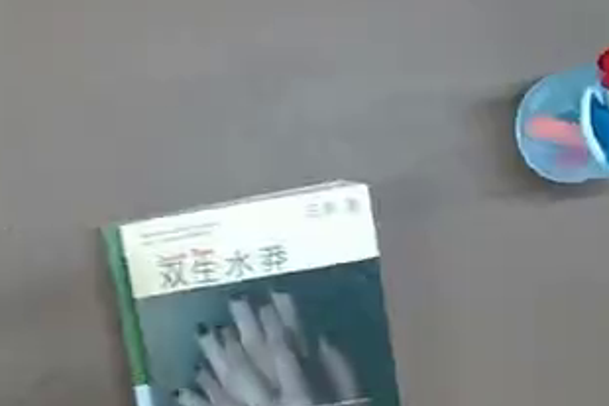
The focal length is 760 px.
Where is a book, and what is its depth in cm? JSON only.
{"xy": [252, 301], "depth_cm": 51.0}
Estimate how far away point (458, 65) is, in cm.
55.8
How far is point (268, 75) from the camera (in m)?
0.553
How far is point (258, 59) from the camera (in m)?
0.552
